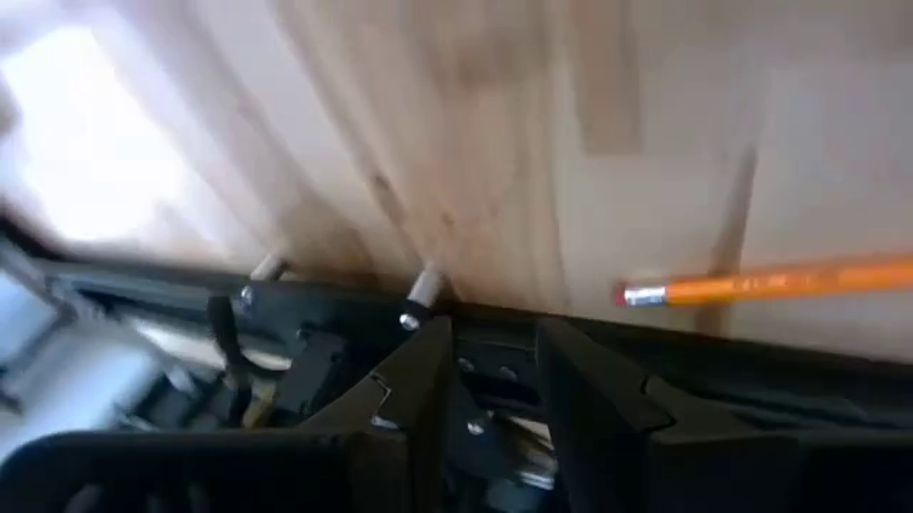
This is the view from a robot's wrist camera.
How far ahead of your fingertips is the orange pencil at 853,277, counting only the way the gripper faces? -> 1.1 inches
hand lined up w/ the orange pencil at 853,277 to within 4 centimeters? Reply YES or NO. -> NO
